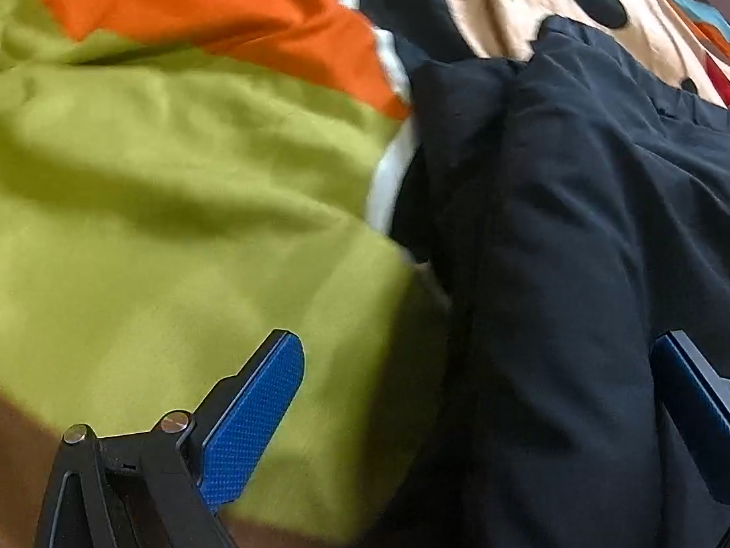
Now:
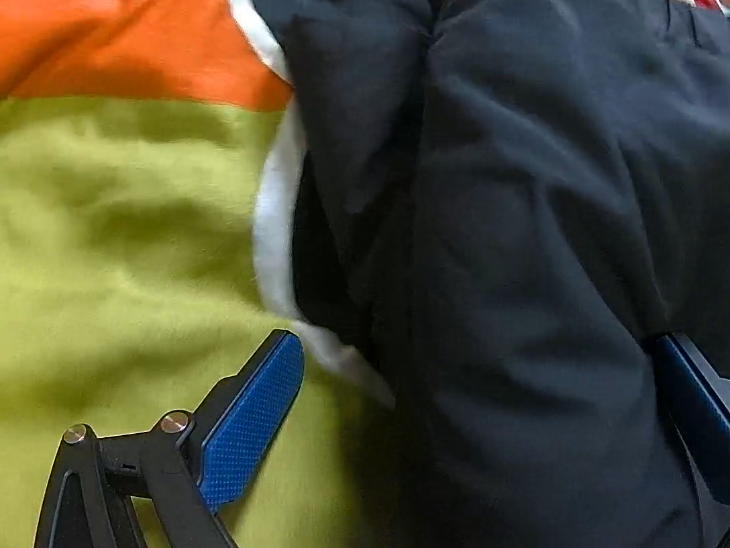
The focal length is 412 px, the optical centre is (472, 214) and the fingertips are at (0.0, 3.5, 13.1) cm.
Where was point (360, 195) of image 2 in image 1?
[454, 169]
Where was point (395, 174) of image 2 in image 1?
[481, 157]
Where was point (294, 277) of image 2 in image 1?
[394, 215]
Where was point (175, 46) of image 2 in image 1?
[338, 57]
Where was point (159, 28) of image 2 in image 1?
[328, 43]
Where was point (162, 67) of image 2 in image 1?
[327, 67]
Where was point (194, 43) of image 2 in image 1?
[351, 61]
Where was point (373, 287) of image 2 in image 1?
[453, 239]
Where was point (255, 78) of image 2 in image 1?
[387, 96]
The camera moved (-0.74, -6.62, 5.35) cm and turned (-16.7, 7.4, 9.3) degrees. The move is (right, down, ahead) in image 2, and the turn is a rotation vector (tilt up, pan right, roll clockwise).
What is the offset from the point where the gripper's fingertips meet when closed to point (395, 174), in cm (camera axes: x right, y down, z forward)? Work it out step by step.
Match in image 1: (481, 157)
Lens distortion: small
With the camera's turn undone = (481, 157) rotated by (16.7, -7.4, -9.3) degrees = (405, 29)
Parallax in y = 29 − 174 = -145 px
Pixels from centre = 29 − 214 = -185 px
Depth = (focal length × move down − pixels from centre × move ahead) ÷ parallax = (412 × (-6.62) − (-185) × 5.35) ÷ (-145) = (-2727.44 − (-989.75)) ÷ (-145) = -1737.69 ÷ (-145) = 12.0 cm
Right of the camera = (x − centre x) × depth ÷ focal length = (395 − 472) × 12.0 ÷ 412 = -2.2 cm
Down from the camera = (y − centre y) × depth ÷ focal length = (174 − 214) × 12.0 ÷ 412 = -1.2 cm
From the fingertips = (right, down, depth) − fingertips = (-2.2, -1.2, 12.0) − (0.0, 3.5, 13.1) = (-2.2, -4.7, -1.1) cm
Would closing now pinch that exact spot? no
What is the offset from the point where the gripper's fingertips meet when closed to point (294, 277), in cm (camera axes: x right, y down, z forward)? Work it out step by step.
Match in image 1: (394, 215)
Lens distortion: small
With the camera's turn undone = (394, 215) rotated by (16.7, -7.4, -9.3) degrees = (324, 108)
Parallax in y = 108 − 277 = -169 px
Pixels from centre = 108 − 214 = -106 px
Depth = (focal length × move down − pixels from centre × move ahead) ÷ parallax = (412 × (-6.62) − (-106) × 5.35) ÷ (-169) = (-2727.44 − (-567.1)) ÷ (-169) = -2160.34 ÷ (-169) = 12.8 cm
Right of the camera ≈ -6.0 cm
Down from the camera ≈ 2.1 cm
From the fingertips = (right, down, depth) − fingertips = (-6.0, 2.1, 12.8) − (0.0, 3.5, 13.1) = (-6.0, -1.4, -0.3) cm
Would closing now pinch that exact spot? no
